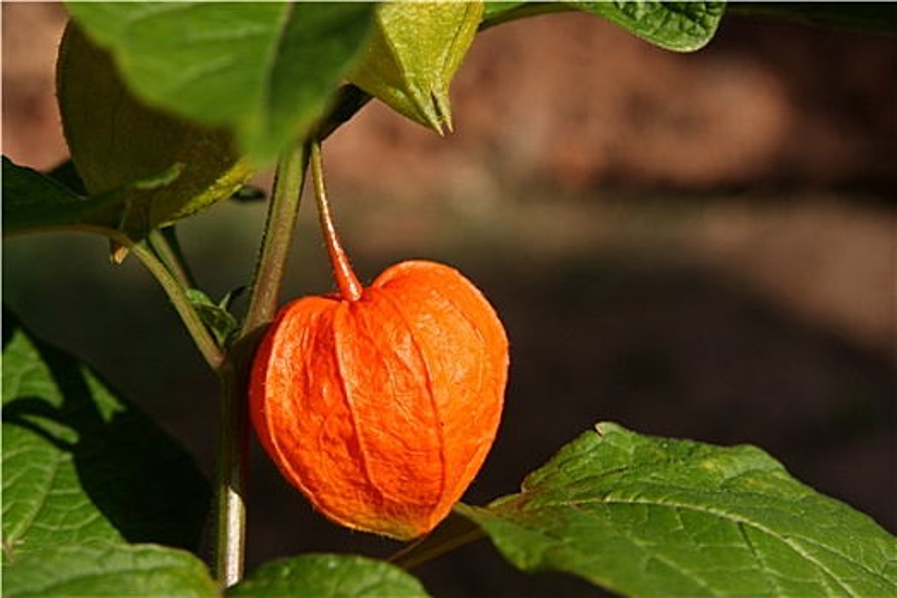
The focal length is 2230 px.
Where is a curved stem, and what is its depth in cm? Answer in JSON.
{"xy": [241, 369], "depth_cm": 41.7}
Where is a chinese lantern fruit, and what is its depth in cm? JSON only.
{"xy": [383, 398], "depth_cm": 39.2}
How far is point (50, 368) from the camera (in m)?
0.514
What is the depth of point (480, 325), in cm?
40.5
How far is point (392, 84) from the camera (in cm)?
39.3
